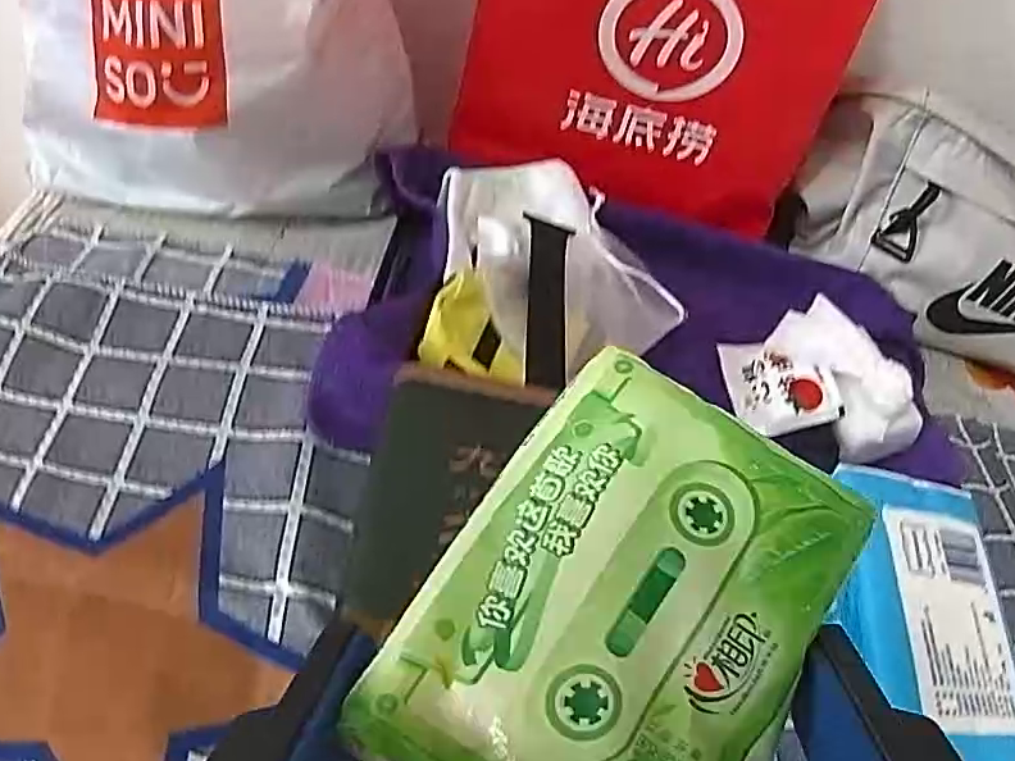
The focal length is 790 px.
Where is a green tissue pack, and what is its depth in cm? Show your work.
Pixel: (585, 677)
Endpoints: (458, 535), (778, 737)
Apparent size = √((778 - 458)² + (737 - 535)²) = 378 px
Real size ≈ 5.4 cm
Distance = focal length × real size / apparent size = 790 × 5.4 / 378 = 11.3 cm
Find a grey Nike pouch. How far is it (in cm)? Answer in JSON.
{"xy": [1013, 265], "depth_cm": 51.8}
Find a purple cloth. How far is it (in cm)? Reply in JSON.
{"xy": [734, 290], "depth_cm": 52.0}
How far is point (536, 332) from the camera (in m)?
0.39
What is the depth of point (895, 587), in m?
0.33
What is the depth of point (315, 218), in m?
0.46
